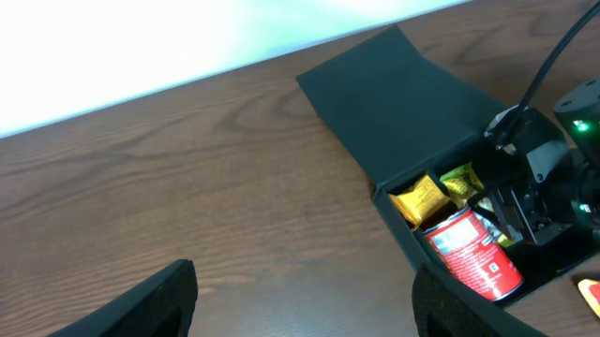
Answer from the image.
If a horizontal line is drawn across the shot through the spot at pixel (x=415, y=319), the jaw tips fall above it.
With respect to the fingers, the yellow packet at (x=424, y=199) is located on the right.
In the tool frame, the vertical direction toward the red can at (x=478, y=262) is down.
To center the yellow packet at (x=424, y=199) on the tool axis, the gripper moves 16.6 cm to the right and 14.8 cm down.
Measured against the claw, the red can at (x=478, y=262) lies right.
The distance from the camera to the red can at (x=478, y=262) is 35.1 cm.
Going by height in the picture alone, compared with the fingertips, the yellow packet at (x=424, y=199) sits higher.
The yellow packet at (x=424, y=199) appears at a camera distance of 41.4 cm.
